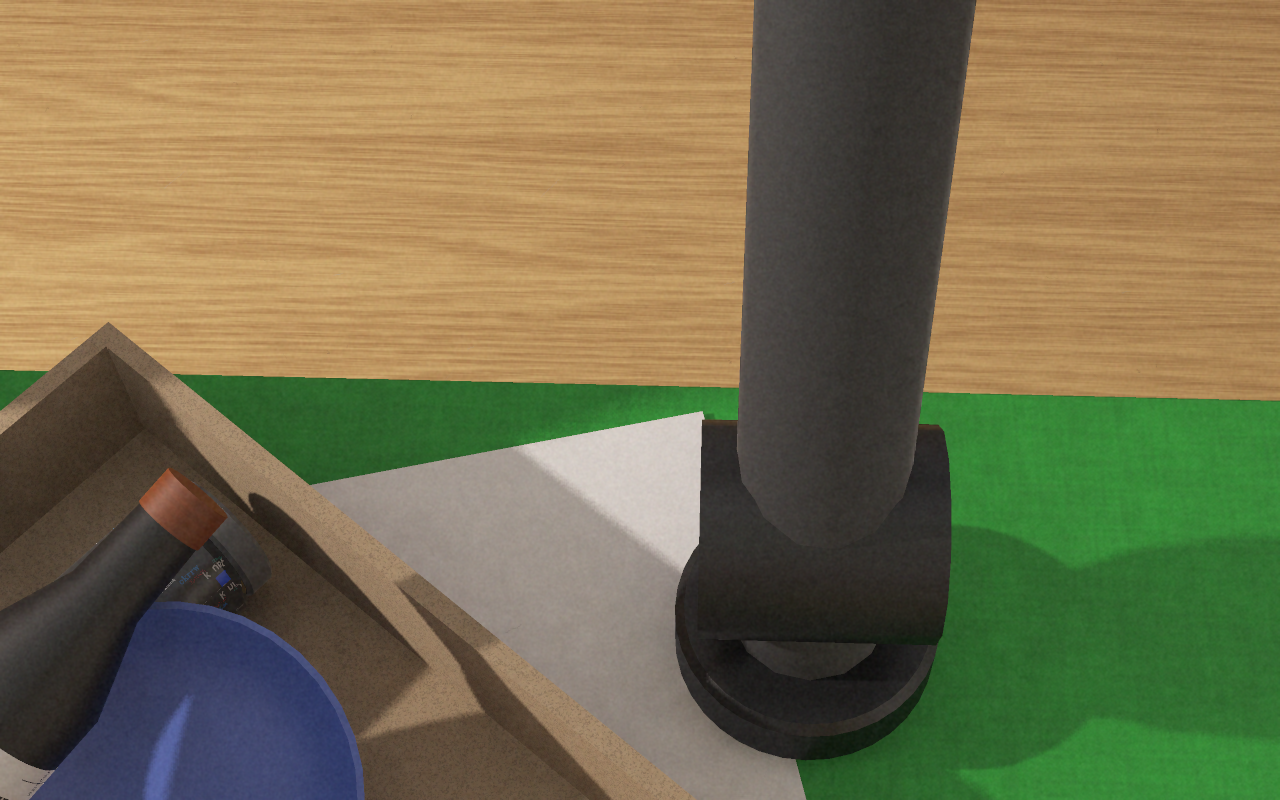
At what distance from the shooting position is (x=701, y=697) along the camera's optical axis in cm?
81.4

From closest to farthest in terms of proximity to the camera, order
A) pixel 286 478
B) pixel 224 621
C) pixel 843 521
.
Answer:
pixel 843 521 → pixel 224 621 → pixel 286 478

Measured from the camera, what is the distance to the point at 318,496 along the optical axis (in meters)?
0.80

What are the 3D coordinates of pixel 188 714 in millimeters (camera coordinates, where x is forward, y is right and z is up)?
(780, -188, -131)

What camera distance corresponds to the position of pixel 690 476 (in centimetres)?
89.2

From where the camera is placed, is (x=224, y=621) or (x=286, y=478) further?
(x=286, y=478)

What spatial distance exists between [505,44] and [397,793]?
118.2 centimetres

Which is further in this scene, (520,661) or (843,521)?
(520,661)

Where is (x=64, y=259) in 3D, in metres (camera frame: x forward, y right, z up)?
(1.735, -0.534, 0.130)

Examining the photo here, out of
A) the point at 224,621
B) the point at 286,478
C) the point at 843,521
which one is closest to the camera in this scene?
the point at 843,521

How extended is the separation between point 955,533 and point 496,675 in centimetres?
23.8

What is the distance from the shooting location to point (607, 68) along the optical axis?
1847mm

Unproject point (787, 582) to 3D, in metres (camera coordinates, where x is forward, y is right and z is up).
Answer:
(0.717, 0.056, -0.070)

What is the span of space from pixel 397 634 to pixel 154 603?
4.97 inches

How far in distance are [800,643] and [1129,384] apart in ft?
3.12

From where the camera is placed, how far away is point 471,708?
828mm

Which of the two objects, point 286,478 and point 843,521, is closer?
point 843,521

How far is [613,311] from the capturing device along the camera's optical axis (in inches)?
66.65

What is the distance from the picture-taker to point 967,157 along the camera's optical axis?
177.9 cm

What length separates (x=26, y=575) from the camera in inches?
34.15

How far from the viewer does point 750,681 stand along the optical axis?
2.619ft

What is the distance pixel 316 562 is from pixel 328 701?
0.11 metres

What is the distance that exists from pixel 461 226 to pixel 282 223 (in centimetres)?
16.8
